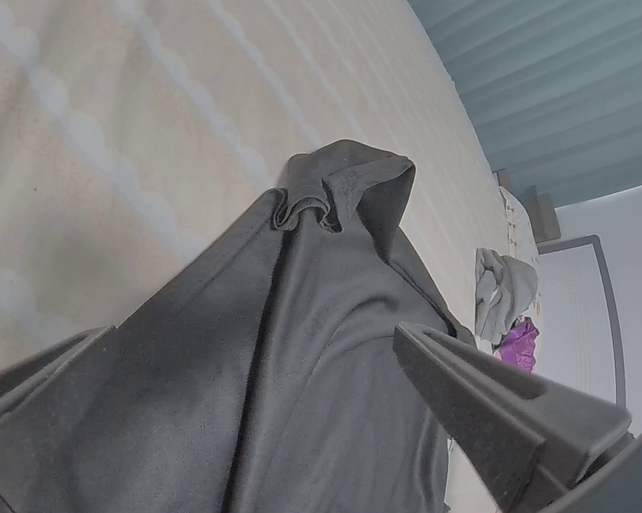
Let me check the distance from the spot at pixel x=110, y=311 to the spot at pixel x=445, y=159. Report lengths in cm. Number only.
64.3

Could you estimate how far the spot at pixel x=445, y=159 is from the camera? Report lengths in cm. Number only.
60.2

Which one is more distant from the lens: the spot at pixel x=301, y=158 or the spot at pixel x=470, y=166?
spot at pixel x=470, y=166

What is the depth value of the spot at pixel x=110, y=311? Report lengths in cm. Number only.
11.7

